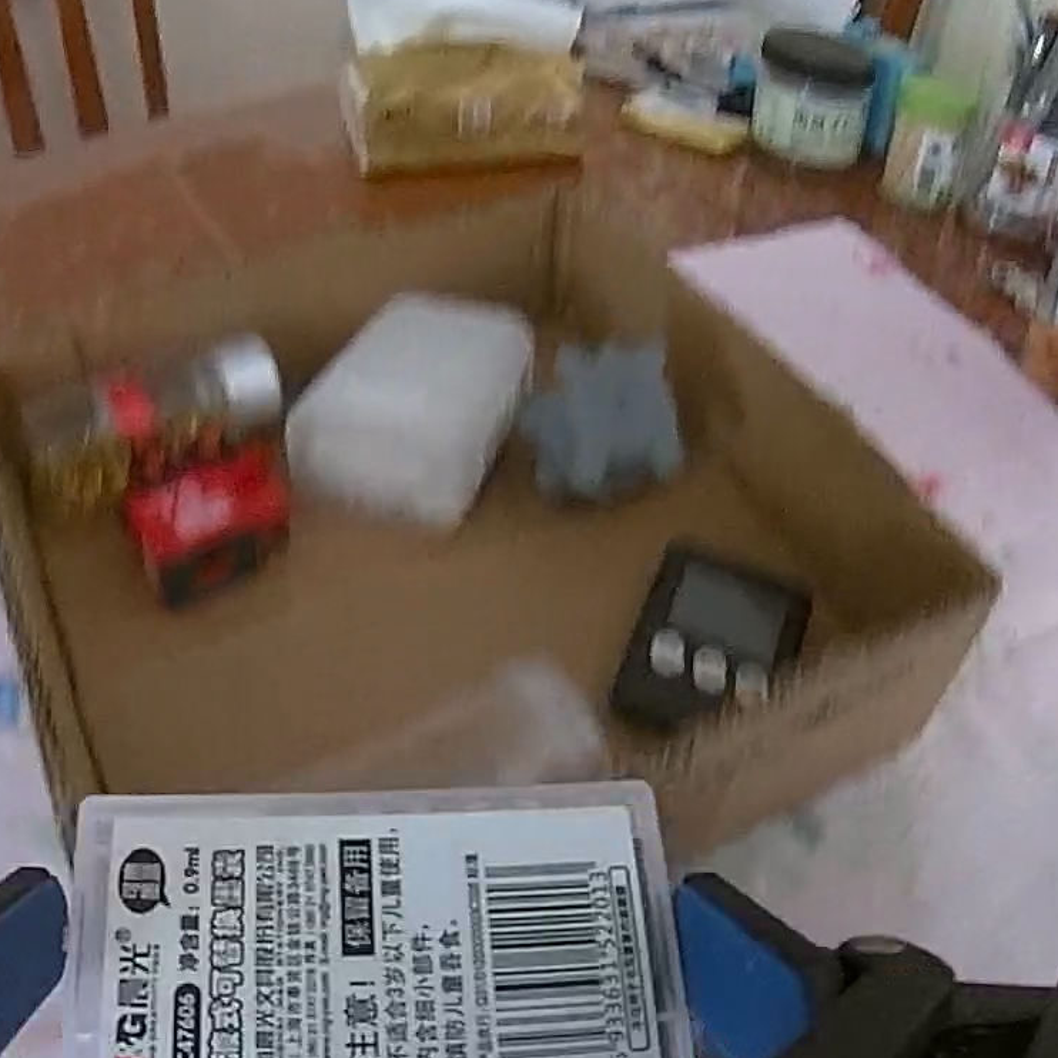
Is the width of the red toy vehicle shorter than 4 cm? Yes or no?
no
Up or down: where is the red toy vehicle in the image relative to the label?
up
Looking at the label, would the red toy vehicle have to come closer to the camera or go farther from it to end up there?
closer
